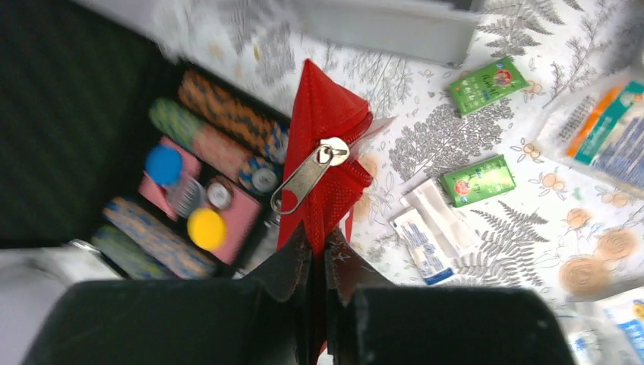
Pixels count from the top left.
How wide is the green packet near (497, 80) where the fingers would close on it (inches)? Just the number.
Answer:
1.3
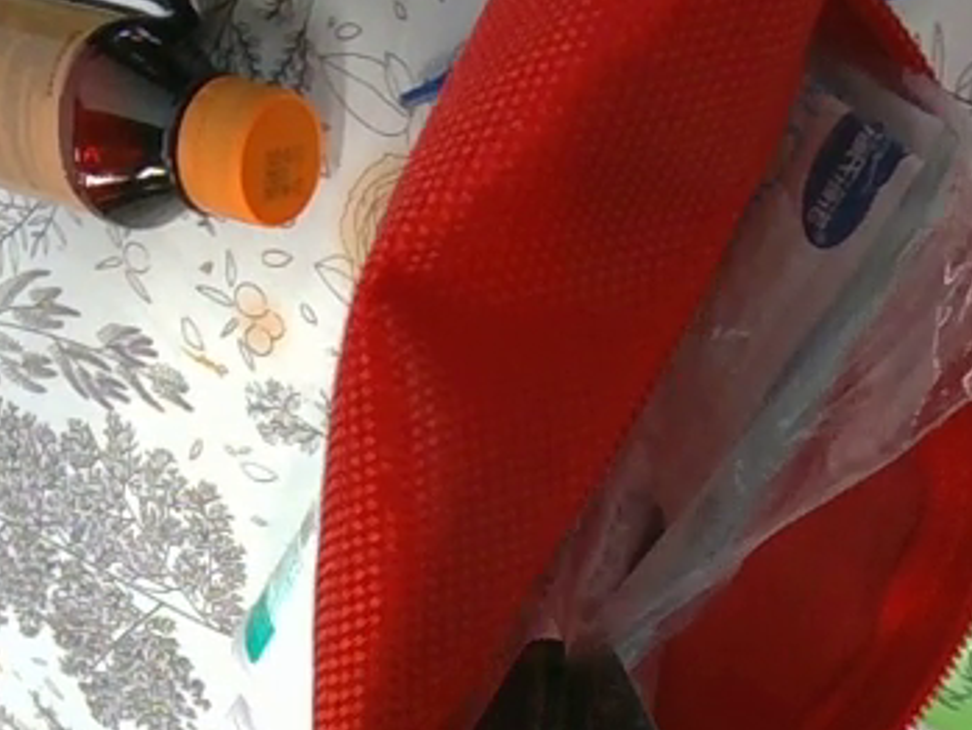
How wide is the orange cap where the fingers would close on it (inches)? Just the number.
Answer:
1.2
